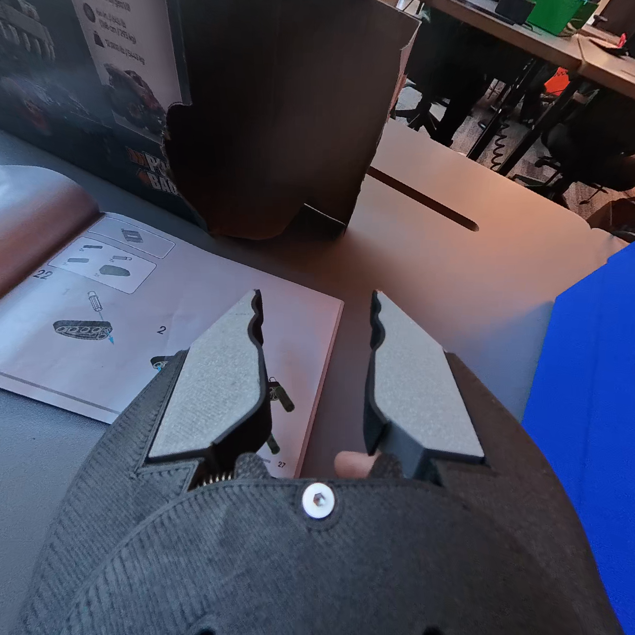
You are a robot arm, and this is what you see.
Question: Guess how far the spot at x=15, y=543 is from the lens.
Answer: 11.0 cm.

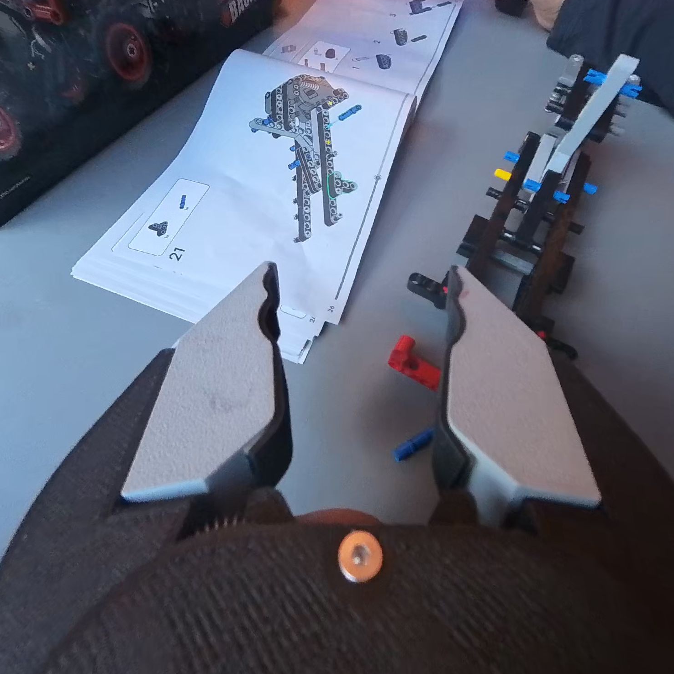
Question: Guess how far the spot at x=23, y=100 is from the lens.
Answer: 18.1 cm.

